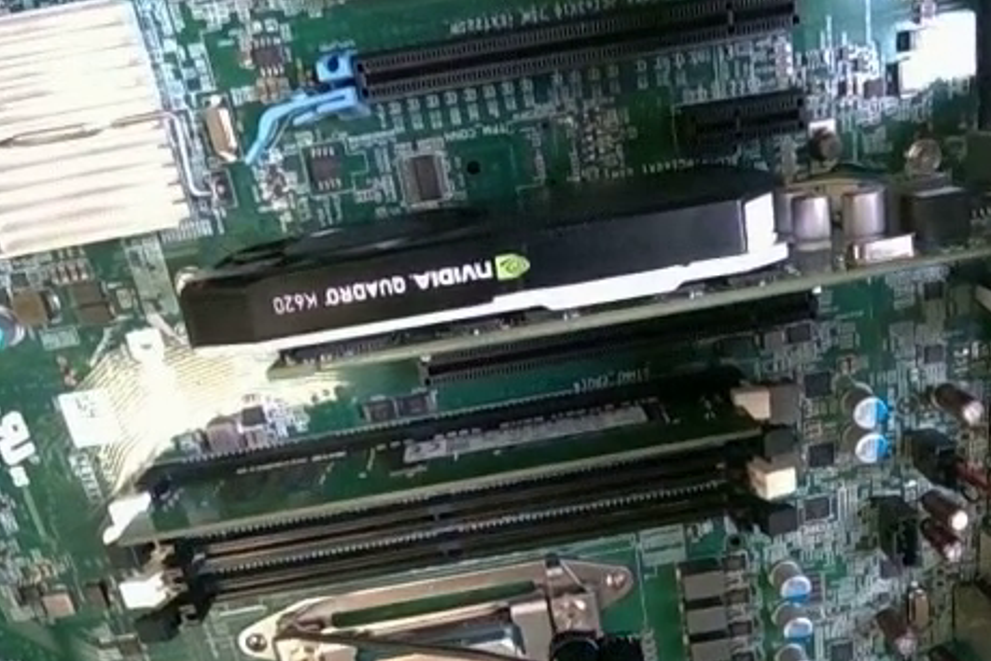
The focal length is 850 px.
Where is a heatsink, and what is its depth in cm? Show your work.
Pixel: (39, 104)
Edge pixels: (23, 14), (67, 247)
Span in the image = √((67 - 23)² + (247 - 14)²) = 237 px
Physical span ≈ 4.4 cm
Depth = focal length × physical span / span in the image = 850 × 4.4 / 237 = 15.8 cm
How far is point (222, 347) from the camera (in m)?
0.124
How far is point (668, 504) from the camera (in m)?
0.208
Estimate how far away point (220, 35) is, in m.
0.171
